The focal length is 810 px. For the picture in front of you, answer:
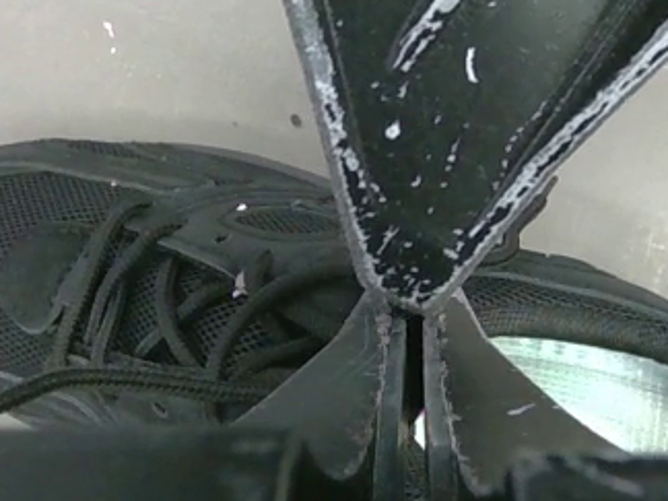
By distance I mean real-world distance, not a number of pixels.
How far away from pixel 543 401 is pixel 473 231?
2.6cm

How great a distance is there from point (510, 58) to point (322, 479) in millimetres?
64

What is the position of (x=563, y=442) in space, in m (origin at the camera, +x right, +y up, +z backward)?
(0.022, -0.019, -0.078)

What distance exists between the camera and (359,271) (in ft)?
0.361

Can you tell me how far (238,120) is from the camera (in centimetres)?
29.8

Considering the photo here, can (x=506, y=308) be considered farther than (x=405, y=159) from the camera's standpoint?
Yes

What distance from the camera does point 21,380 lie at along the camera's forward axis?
0.218m

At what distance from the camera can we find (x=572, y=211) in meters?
0.273

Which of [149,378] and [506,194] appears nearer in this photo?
[506,194]

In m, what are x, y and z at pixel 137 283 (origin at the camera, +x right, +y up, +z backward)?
(-0.048, -0.008, -0.205)

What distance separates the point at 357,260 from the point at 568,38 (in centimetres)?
4.0

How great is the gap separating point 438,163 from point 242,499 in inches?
2.82

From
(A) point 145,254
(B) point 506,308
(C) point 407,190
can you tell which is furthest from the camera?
(A) point 145,254

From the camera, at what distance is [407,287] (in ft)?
0.362

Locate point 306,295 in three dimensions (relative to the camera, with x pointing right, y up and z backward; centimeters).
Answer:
(-0.6, -0.9, -17.5)

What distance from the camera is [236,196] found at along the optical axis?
21.6cm

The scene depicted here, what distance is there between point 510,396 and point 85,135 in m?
0.250

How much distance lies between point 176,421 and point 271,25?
169 millimetres

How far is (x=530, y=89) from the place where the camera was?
0.095 metres

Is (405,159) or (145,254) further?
(145,254)

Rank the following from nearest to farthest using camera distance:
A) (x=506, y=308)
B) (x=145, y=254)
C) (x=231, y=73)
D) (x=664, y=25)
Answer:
(x=664, y=25), (x=506, y=308), (x=145, y=254), (x=231, y=73)

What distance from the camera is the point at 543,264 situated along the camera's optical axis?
195mm

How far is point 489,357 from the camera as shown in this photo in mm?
101
